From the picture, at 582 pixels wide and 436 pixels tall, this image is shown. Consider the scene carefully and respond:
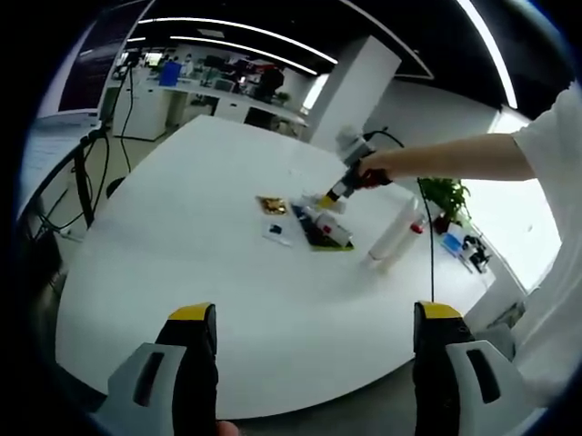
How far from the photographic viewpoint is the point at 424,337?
0.070 m

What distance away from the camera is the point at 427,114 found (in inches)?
88.64

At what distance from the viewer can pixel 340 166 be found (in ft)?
3.353

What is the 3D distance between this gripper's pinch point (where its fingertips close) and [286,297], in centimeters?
14.5

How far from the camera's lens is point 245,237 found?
1.025ft

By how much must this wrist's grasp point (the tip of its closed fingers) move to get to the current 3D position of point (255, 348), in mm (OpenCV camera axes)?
(-59, 91, 54)

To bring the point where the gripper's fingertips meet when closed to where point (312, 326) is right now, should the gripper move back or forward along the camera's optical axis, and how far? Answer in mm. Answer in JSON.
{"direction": "forward", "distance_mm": 110}

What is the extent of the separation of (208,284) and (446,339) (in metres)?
0.249

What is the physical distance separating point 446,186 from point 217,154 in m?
1.142

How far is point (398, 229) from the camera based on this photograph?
0.333 m

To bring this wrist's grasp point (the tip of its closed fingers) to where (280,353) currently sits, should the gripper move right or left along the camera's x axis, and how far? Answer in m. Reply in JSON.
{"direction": "left", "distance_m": 0.031}

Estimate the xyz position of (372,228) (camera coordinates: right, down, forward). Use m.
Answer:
(0.190, 0.015, 0.561)

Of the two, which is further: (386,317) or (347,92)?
(347,92)

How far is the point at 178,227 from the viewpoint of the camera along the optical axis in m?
0.255

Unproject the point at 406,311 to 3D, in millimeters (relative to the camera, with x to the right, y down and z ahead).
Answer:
(201, 181, 332)

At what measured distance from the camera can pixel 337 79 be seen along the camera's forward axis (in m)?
2.220

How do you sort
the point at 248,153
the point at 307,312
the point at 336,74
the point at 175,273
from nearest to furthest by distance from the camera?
the point at 175,273
the point at 307,312
the point at 248,153
the point at 336,74

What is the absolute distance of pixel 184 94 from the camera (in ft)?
6.629

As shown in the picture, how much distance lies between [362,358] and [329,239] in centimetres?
25.2

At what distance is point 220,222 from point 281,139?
2.613 ft

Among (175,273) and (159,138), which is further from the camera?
(159,138)

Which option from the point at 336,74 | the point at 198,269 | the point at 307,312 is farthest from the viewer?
the point at 336,74

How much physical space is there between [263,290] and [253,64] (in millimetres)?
5064

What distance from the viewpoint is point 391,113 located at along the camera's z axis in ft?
9.257

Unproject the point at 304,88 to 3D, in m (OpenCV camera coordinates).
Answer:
(-0.168, -4.179, 4.884)

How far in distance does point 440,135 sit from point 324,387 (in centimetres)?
308.3

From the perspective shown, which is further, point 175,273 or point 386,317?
point 386,317
